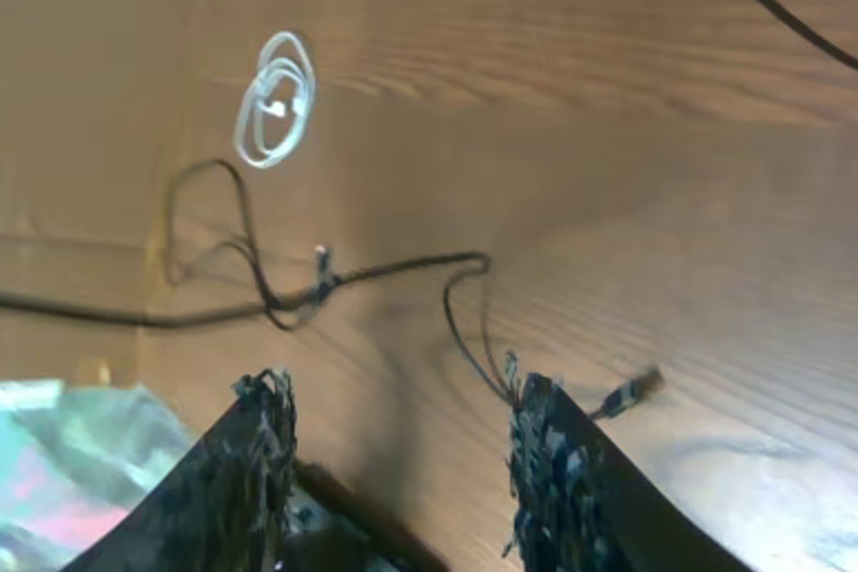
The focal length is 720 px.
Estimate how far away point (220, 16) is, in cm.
101.2
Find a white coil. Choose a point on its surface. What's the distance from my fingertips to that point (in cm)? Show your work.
Where the fingertips would meet: pixel (381, 446), depth ≈ 9.5 cm
White coil: pixel (280, 67), depth ≈ 86.3 cm
Forward = object depth − fingertip depth = 86.3 − 9.5 = 76.8 cm
Right of the fingertips ≈ -12.3 cm
Down from the fingertips ≈ -17.2 cm
Distance = √(forward² + right² + down²) = √(76.8² + (-12.3)² + (-17.2)²) = 79.7 cm
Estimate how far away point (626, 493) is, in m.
0.067
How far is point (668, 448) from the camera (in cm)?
44.6
